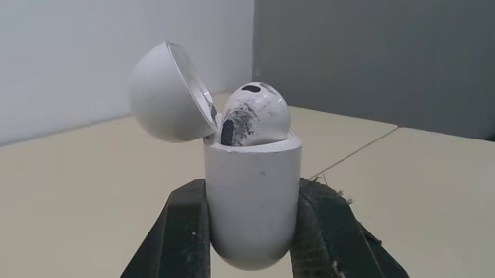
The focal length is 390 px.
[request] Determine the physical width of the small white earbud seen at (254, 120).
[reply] 1.4 centimeters
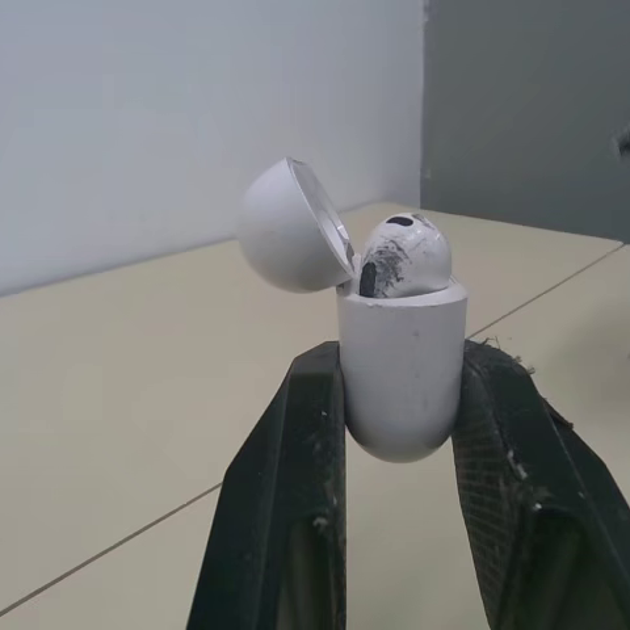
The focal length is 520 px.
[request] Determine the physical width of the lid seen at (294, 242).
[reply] 1.6 centimeters
